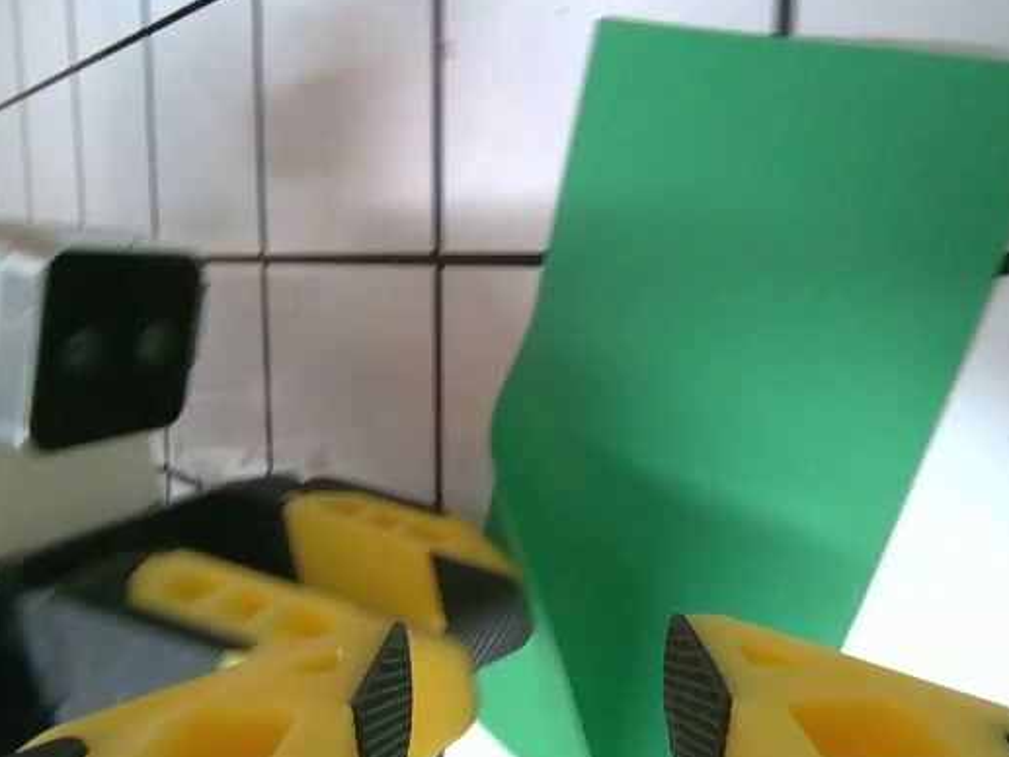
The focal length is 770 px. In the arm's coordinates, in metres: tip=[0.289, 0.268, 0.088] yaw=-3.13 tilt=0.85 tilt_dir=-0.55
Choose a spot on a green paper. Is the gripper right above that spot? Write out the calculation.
Green paper: pixel (789, 213)
Spot straight below the gripper: (816, 531)
Error right in the picture ≈ -0.004 m
Error up in the picture ≈ 0.061 m
Picture right, in the arm's axes = (cos(yaw), sin(yaw)) = (cos(-3.13), sin(-3.13)) = (-1.000, -0.012)
Picture up, in the arm's axes = (-sin(yaw), cos(yaw)) = (0.012, -1.000)
Move = error right * picture right + error up * picture up = -0.004 * (-1.000, -0.012) + 0.061 * (0.012, -1.000) = (0.005, -0.061) m
New position = tip + move = (0.289, 0.268) + (0.005, -0.061) = (0.294, 0.207) m
Length of the move = sqrt(0.005^2 + (-0.061)^2) = 0.061 m
Lined up (within 0.02 m)? 0.061 >= 0.02, so no
